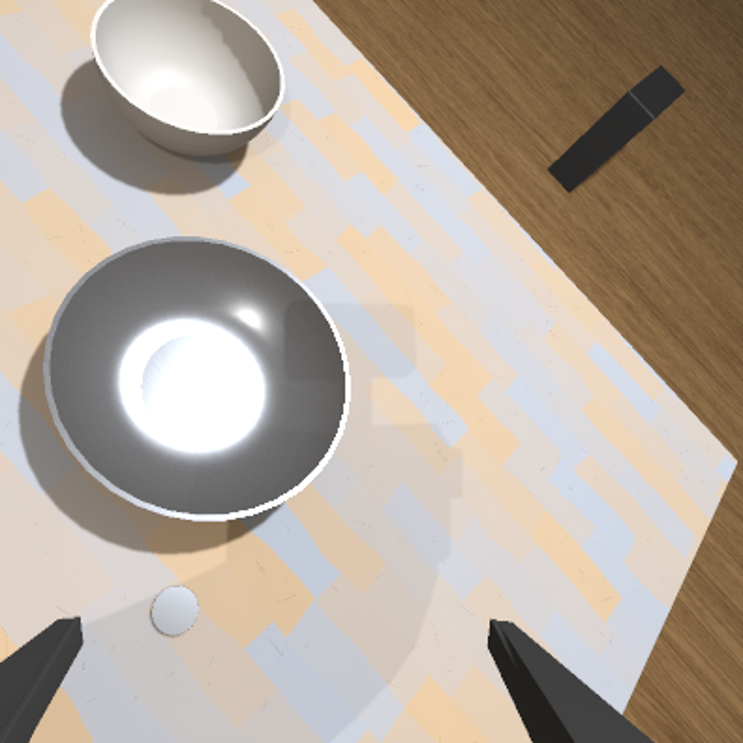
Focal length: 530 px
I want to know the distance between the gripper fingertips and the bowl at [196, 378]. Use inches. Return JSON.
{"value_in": 10.3}
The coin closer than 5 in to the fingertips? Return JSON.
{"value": false}
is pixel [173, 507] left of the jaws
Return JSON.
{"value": true}
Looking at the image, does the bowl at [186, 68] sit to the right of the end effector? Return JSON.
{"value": false}
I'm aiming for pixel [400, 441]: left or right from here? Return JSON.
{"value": "right"}
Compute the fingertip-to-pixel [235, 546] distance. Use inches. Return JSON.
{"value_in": 9.1}
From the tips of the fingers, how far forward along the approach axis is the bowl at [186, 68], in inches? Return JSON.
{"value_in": 15.3}
